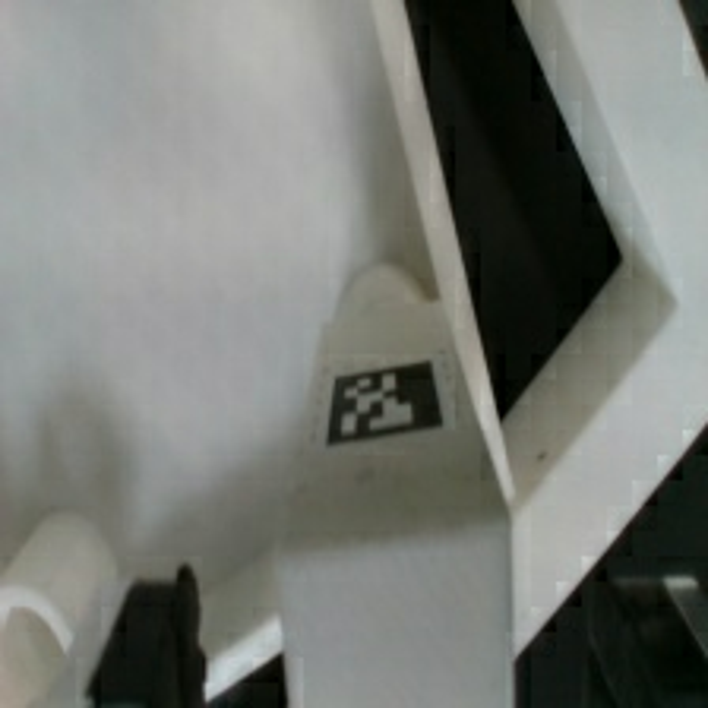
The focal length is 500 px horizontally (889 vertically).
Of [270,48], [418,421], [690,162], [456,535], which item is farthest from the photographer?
[270,48]

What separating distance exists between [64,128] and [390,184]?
9.4 centimetres

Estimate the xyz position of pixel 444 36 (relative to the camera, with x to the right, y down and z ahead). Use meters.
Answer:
(0.023, -0.048, 0.137)

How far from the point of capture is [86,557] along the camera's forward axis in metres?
0.158

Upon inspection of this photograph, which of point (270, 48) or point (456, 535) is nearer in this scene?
point (456, 535)

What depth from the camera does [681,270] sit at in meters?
0.120

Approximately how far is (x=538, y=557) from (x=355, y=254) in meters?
0.069

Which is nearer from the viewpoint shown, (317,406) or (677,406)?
(317,406)

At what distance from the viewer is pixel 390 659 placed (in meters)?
0.067

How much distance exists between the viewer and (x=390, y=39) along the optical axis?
13.6 cm

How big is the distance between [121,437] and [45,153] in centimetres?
5.2

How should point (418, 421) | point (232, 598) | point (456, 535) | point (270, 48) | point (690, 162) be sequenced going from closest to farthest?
point (456, 535) → point (418, 421) → point (690, 162) → point (270, 48) → point (232, 598)

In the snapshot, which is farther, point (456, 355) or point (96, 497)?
point (96, 497)

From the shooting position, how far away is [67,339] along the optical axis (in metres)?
0.154

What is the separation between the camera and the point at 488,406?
133 mm

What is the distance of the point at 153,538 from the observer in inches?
6.52

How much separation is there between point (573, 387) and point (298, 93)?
0.089 meters

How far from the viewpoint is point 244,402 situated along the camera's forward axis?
156 mm

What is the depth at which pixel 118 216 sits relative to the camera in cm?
14.7

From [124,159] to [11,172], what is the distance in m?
0.034

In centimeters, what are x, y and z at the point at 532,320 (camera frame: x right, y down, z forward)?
(5.2, -0.5, 15.0)

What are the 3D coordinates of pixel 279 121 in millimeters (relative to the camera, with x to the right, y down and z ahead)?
(-22, -36, 141)
